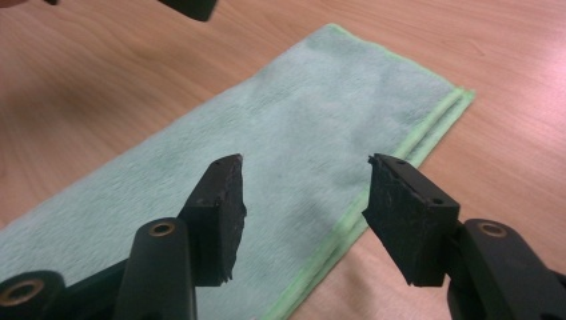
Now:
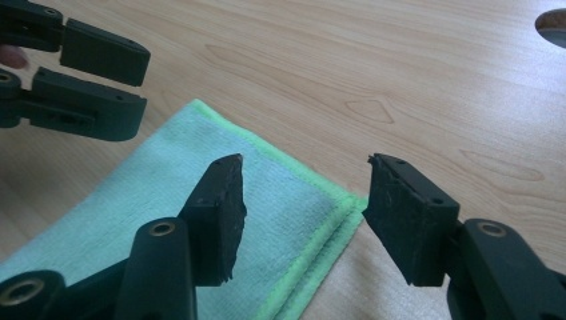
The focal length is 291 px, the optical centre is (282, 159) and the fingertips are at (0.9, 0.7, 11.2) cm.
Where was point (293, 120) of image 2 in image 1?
[402, 49]
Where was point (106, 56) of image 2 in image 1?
out of view
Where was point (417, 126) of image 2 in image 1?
[504, 58]
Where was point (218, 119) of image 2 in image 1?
[351, 36]
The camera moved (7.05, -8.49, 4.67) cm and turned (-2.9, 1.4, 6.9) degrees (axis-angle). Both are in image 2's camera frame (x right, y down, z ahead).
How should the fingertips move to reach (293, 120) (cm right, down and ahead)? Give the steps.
Match in image 1: (402, 49)
Lens distortion: small
Without the rotation = (402, 49) rotated by (2.9, -1.4, -6.9) degrees = (381, 19)
Parallax in y = 19 - 120 = -101 px
Pixels from centre = 19 - 159 = -140 px
Depth = (focal length * move down - pixels from centre * move ahead) / parallax = (291 * (-8.49) - (-140) * 4.67) / (-101) = (-2470.59 - (-653.8)) / (-101) = -1816.79 / (-101) = 18.0 cm
Right of the camera = (x - centre x) * depth / focal length = (293 - 282) * 18.0 / 291 = 0.7 cm
Down from the camera = (y - centre y) * depth / focal length = (120 - 159) * 18.0 / 291 = -2.4 cm
Offset = (right, down, depth) - fingertips = (0.7, -2.4, 18.0) - (0.9, 0.7, 11.2) = (-0.2, -3.1, 6.8) cm
Between the fingers? no
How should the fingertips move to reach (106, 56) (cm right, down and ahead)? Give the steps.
Match in image 1: out of view, so can't triangulate
Estimated depth ≈ 15.6 cm
Right of the camera ≈ -9.6 cm
Down from the camera ≈ -5.6 cm
Offset = (right, down, depth) - fingertips = (-9.6, -5.6, 15.6) - (0.9, 0.7, 11.2) = (-10.5, -6.3, 4.4) cm
Between the fingers? no
